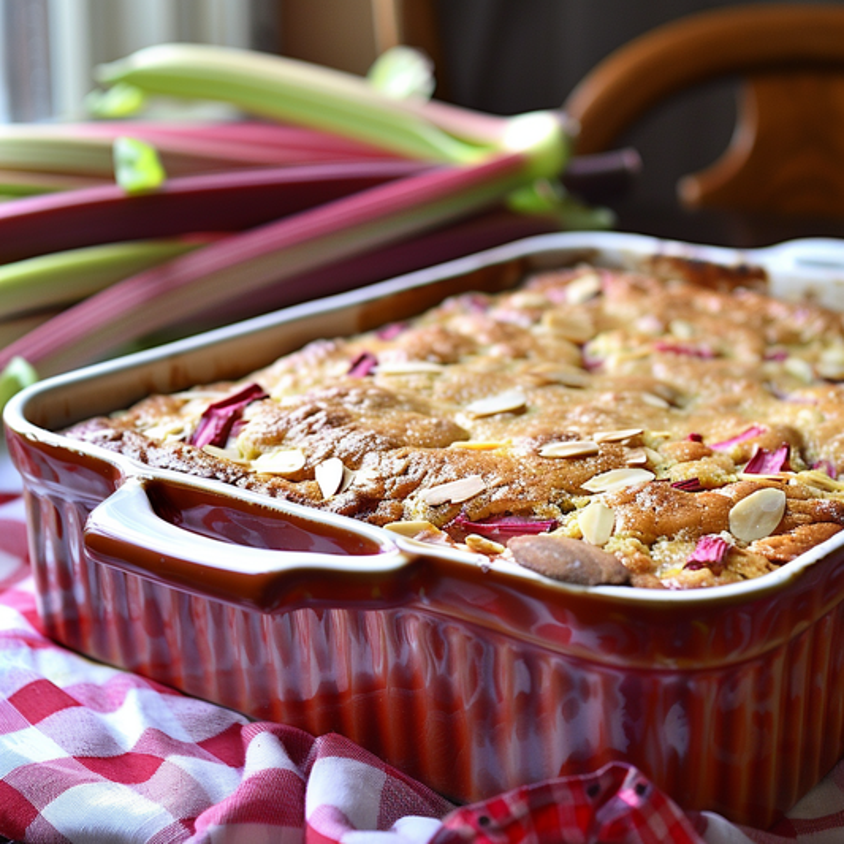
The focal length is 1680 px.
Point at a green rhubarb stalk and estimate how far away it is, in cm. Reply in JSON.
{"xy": [296, 98], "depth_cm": 81.6}
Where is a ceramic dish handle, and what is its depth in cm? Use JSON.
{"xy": [236, 567], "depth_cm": 38.1}
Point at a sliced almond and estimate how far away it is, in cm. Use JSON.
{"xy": [618, 480], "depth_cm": 45.2}
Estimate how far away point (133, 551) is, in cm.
39.5
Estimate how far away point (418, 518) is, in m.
0.437
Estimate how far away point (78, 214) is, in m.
0.619
